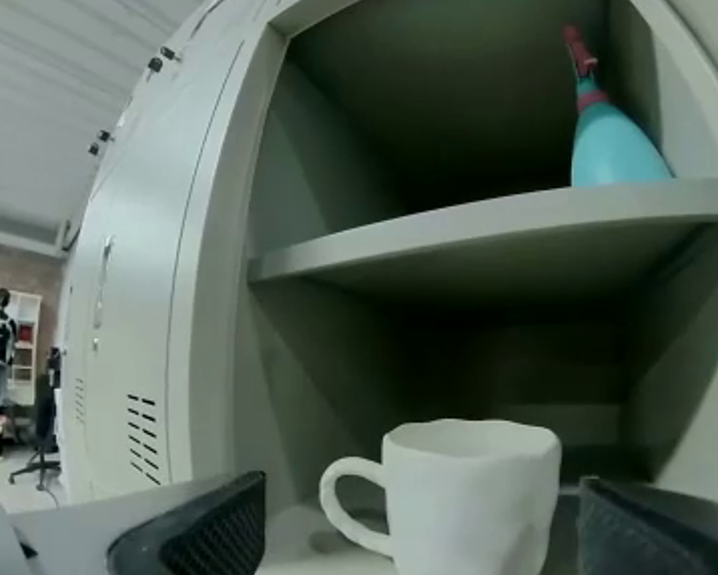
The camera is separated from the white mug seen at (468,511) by 10.2 cm.
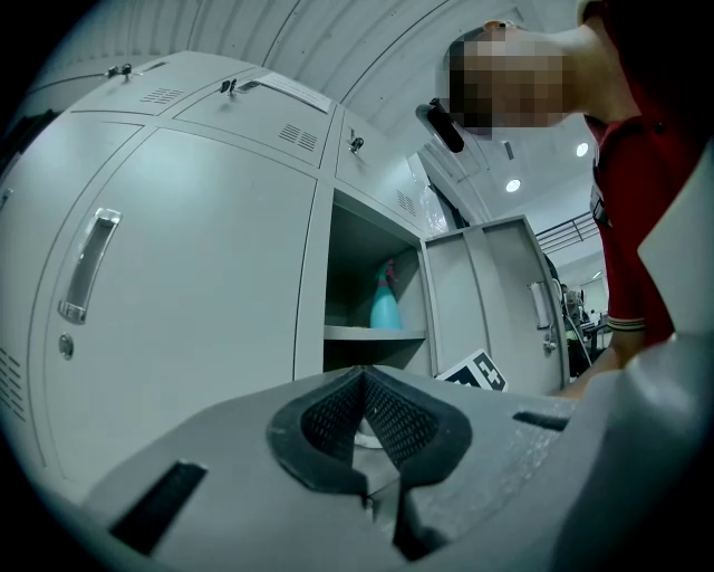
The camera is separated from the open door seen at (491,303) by 27.4 cm.
